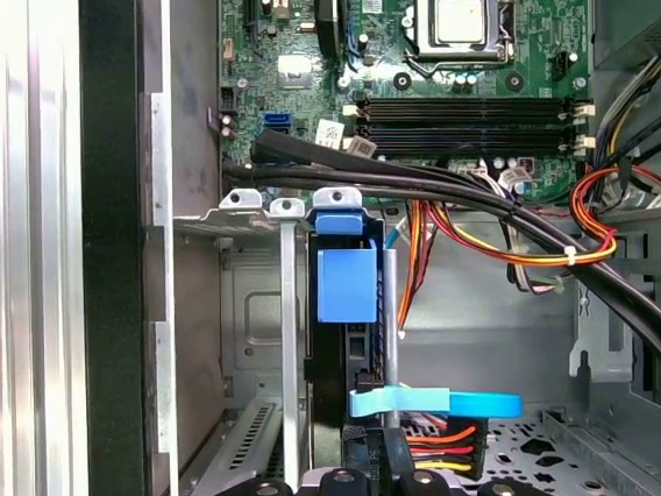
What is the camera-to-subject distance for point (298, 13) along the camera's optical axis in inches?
12.12

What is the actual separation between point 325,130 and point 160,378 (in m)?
0.144

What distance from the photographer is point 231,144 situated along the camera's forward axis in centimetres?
30.8

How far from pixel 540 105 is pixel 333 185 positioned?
16.3 cm

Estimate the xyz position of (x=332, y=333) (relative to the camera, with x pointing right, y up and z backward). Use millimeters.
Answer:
(1, -31, -167)

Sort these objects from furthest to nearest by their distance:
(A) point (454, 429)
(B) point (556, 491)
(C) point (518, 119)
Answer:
1. (C) point (518, 119)
2. (B) point (556, 491)
3. (A) point (454, 429)

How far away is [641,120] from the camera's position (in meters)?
0.306

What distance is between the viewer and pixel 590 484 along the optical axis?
220 mm

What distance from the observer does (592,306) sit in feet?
0.848

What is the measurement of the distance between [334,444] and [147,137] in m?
0.125

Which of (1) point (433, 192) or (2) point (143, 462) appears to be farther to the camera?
(1) point (433, 192)

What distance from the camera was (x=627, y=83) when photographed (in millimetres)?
309

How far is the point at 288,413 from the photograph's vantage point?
0.544 feet

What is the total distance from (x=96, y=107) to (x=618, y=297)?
0.763ft

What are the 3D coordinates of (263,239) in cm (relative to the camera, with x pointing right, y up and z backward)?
(-4.5, 0.6, -31.8)

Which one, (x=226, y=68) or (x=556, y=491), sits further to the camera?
(x=226, y=68)

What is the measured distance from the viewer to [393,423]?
0.168 m

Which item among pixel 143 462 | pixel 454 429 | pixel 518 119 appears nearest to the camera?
pixel 143 462

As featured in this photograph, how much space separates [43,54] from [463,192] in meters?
0.302

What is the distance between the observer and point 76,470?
32.4 centimetres

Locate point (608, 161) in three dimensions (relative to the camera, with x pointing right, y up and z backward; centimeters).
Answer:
(17.5, 5.5, -28.3)

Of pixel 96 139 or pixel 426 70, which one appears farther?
pixel 426 70

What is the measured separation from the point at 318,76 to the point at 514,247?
0.167 metres
